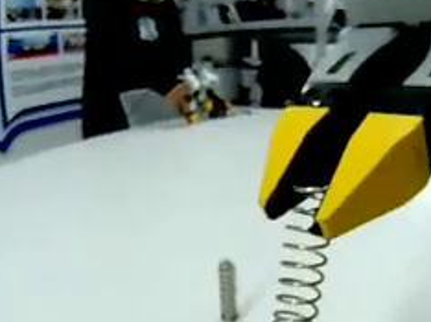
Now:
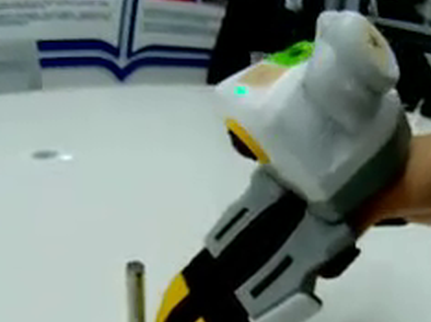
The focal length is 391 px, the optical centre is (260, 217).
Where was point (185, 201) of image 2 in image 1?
[77, 296]
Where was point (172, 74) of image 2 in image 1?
[49, 134]
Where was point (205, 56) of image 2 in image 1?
[77, 106]
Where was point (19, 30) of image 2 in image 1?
out of view
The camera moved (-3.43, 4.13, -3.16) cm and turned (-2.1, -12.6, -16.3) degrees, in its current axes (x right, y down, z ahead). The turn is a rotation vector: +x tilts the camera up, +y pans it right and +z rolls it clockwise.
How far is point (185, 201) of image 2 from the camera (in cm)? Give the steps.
Same point in image 1: (77, 296)
Lens distortion: too large to triangulate
Estimated depth ≈ 43.7 cm
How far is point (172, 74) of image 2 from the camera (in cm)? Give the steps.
Same point in image 1: (49, 134)
Lens distortion: too large to triangulate
Estimated depth ≈ 246.2 cm
